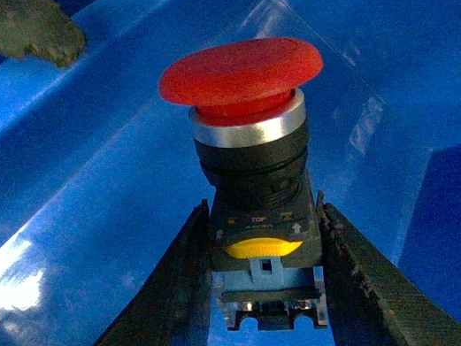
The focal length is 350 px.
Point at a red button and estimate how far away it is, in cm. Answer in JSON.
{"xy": [239, 80], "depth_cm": 7.5}
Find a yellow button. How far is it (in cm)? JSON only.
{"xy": [255, 248], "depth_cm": 8.2}
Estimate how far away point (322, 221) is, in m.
0.089
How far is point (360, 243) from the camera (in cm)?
7.8
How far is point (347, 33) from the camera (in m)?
0.408
